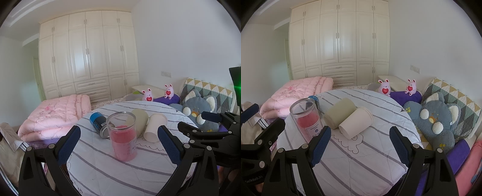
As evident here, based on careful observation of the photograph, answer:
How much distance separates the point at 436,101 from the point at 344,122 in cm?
75.5

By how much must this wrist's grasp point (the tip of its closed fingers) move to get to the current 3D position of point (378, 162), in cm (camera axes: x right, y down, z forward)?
(4.6, 11.0, 6.6)

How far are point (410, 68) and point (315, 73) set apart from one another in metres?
1.949

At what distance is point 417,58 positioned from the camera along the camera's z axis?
1.063 meters

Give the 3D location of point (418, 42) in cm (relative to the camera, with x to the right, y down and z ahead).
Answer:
(86.9, -89.1, 93.0)

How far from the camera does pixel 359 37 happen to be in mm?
1637

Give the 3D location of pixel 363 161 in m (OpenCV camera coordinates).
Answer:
(0.011, 0.144, 0.200)

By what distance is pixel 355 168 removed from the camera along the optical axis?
0.182 metres

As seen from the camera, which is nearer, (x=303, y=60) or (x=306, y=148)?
(x=306, y=148)

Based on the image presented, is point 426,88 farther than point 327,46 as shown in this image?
No

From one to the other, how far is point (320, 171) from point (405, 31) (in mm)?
1957

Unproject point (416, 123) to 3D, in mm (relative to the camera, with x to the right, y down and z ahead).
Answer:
(505, 174, 703)

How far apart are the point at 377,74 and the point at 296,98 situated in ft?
5.937

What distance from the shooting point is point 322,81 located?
1396 millimetres

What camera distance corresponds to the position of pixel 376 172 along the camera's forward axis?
17.0 centimetres

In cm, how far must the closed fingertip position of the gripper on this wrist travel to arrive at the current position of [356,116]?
13.7

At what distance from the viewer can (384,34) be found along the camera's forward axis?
1.649 metres

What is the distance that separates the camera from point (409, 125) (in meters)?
0.300

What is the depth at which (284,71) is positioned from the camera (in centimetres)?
244.2

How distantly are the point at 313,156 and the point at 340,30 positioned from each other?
2166 mm

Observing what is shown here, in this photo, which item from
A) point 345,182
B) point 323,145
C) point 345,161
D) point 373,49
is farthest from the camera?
point 373,49

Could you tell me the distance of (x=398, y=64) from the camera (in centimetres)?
162.9

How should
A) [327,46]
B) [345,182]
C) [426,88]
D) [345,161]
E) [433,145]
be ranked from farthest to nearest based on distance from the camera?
[327,46] > [426,88] > [433,145] > [345,161] > [345,182]

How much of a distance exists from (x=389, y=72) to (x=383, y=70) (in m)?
0.158

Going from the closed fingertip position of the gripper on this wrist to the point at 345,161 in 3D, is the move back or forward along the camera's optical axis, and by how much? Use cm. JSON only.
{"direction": "forward", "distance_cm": 7.0}

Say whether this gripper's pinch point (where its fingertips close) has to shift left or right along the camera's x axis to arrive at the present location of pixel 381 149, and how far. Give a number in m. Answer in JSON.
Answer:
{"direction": "right", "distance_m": 0.059}

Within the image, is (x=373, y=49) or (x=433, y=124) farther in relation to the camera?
(x=373, y=49)
